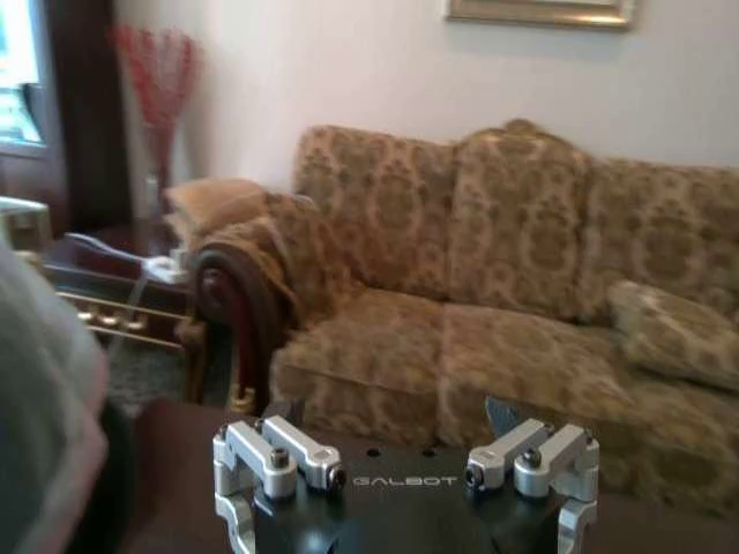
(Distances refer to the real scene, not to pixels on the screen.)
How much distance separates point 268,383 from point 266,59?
138.0 cm

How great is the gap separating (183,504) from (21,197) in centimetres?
213.3

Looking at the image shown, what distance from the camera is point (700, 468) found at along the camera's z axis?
1.01m

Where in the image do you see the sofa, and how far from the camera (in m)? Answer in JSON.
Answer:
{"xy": [485, 267], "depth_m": 1.653}

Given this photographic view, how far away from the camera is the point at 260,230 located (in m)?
1.38

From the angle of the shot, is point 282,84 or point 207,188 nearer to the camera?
point 207,188

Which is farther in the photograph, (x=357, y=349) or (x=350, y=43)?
(x=350, y=43)

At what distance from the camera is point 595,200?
1.59 metres

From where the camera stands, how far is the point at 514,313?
5.216 feet

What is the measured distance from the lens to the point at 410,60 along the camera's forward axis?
188.6cm

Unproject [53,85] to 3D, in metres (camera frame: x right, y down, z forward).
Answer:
(-1.549, -0.709, 1.801)

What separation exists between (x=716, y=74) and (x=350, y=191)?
1.67m

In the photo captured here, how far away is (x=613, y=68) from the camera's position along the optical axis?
173.1 centimetres

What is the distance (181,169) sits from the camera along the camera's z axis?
2.22 metres

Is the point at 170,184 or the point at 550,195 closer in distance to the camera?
the point at 550,195

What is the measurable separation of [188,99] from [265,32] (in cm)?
54.4

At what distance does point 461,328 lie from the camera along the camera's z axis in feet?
4.64

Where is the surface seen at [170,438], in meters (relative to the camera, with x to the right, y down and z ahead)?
(-0.411, 0.237, 0.750)

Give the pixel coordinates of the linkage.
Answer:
(513,451)
